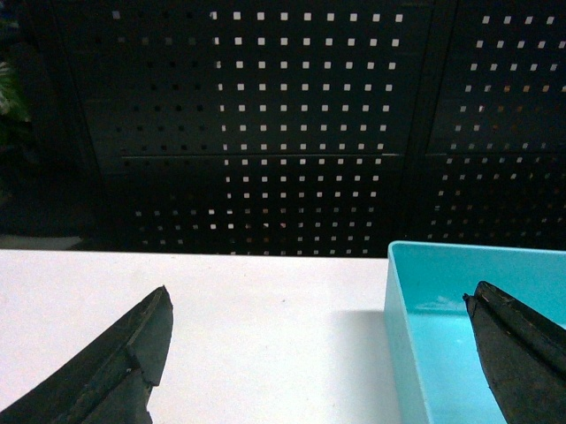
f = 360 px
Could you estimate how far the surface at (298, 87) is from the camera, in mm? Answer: 627 mm
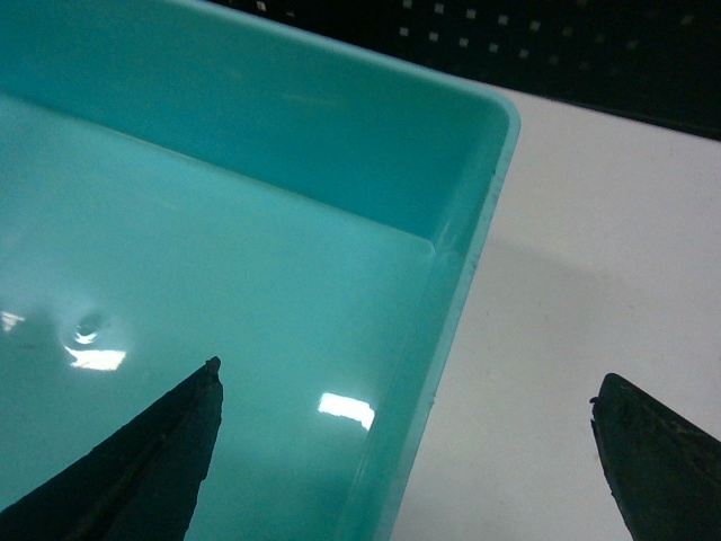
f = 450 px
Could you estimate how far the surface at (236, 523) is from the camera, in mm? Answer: 189 mm
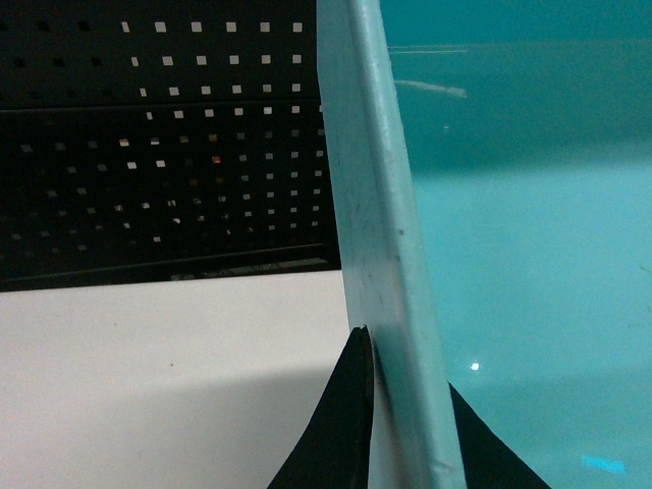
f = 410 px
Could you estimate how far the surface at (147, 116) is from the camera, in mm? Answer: 495 mm
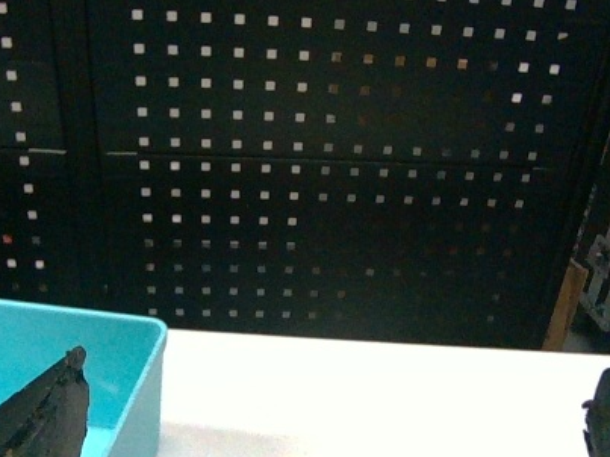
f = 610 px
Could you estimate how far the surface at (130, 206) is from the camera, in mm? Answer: 763 mm
